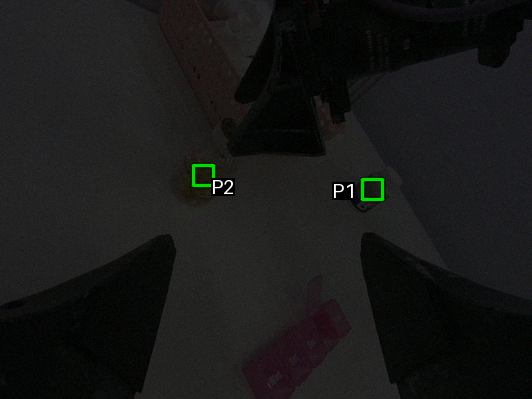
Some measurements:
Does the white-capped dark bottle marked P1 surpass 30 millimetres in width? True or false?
True.
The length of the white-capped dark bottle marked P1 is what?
Estimated 95 millimetres.
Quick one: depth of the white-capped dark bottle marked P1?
That's 541 millimetres.
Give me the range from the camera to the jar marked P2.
Close to 311 millimetres.
